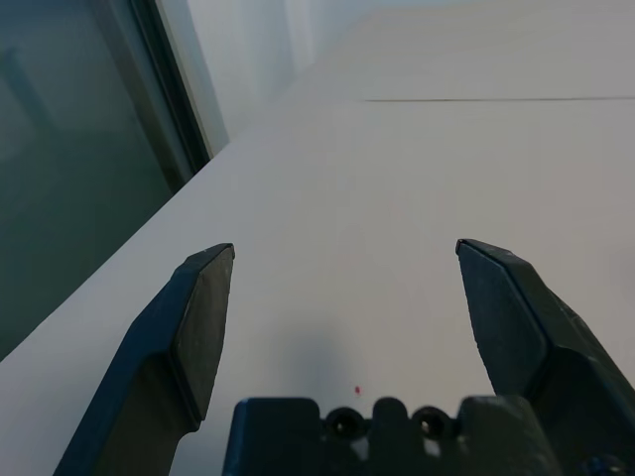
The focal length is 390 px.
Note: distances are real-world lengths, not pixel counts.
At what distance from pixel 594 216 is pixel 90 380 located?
1.004 feet

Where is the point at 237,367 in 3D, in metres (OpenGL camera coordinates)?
(-0.039, -0.063, -0.191)

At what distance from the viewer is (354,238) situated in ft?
0.851

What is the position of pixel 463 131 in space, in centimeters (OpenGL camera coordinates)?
(13.2, 9.8, -35.5)

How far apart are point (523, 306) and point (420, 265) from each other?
151 mm

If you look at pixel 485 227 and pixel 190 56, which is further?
pixel 190 56

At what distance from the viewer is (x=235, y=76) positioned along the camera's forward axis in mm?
1096

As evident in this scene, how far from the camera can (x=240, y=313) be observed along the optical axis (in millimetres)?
218

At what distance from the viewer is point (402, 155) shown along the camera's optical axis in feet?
1.105

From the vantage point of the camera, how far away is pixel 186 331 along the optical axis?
3.26 inches

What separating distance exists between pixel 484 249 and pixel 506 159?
244mm

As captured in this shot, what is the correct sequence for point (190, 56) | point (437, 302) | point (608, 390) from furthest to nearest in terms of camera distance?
point (190, 56) > point (437, 302) > point (608, 390)

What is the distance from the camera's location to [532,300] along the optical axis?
8.1 cm

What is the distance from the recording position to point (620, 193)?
0.852 ft

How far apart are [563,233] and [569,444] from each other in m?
0.199

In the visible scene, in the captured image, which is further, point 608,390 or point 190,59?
point 190,59

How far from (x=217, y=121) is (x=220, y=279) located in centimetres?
113.0

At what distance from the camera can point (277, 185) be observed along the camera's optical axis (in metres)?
0.328

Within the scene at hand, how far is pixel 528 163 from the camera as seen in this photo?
0.994 feet

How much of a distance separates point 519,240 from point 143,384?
227 mm

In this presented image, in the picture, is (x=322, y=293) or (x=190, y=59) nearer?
(x=322, y=293)

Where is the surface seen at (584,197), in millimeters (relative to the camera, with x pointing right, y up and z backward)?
(179, 28, -261)

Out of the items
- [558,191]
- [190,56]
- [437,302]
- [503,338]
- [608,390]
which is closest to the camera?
[608,390]
